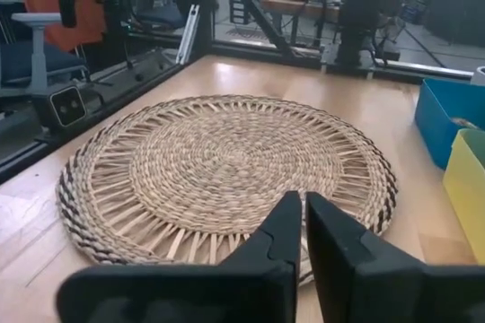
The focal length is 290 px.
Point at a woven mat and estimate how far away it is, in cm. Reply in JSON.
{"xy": [222, 170], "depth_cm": 33.7}
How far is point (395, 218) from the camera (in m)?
0.296
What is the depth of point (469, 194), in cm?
29.1
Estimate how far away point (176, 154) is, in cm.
35.5
